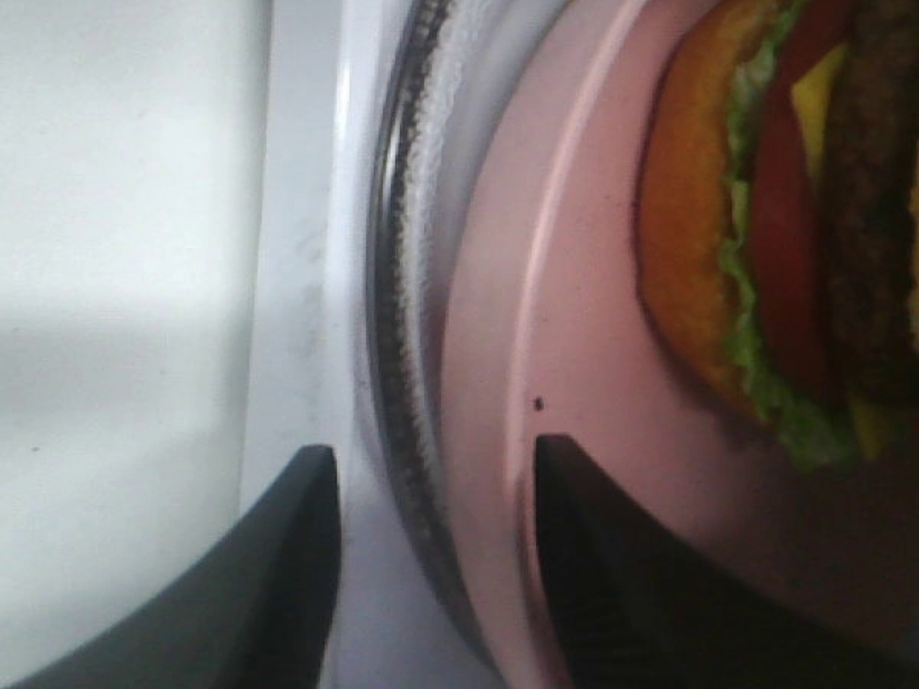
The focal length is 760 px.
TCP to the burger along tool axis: 0.032 m
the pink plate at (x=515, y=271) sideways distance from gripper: Right: 0.012 m
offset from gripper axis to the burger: Right: 0.063 m, up: 0.036 m
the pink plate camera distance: 0.109 m
